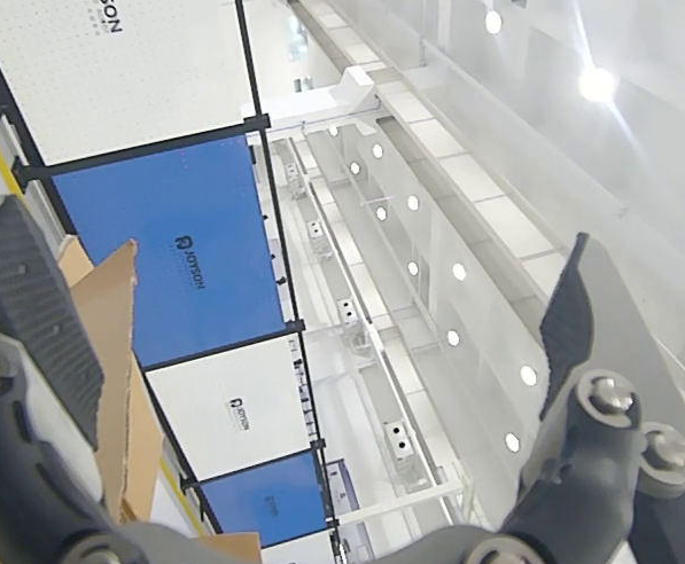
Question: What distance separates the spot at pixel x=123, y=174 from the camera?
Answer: It's 2.592 metres away.

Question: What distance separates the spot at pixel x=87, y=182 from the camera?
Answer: It's 2.571 metres away.

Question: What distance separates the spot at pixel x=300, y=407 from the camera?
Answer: It's 4.136 metres away.

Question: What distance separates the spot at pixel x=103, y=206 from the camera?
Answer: It's 2.681 metres away.

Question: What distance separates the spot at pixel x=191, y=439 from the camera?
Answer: It's 4.032 metres away.

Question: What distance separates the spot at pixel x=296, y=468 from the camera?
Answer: It's 4.581 metres away.

